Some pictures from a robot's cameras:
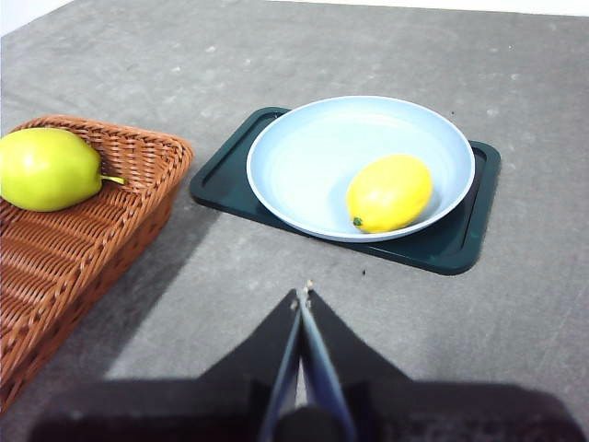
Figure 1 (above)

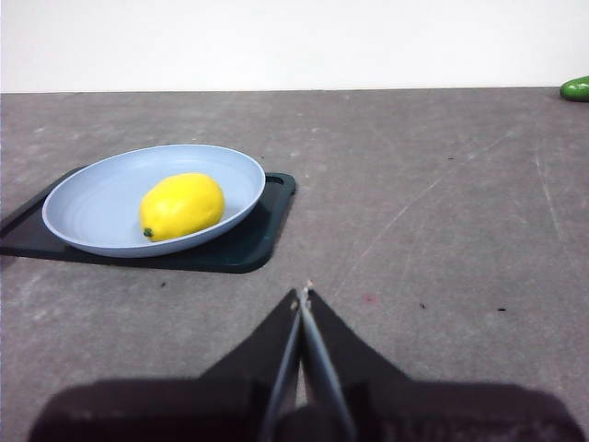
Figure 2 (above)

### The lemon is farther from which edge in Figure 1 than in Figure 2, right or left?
left

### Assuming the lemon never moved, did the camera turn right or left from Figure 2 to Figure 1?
left

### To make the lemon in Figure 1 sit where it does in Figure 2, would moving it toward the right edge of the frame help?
no

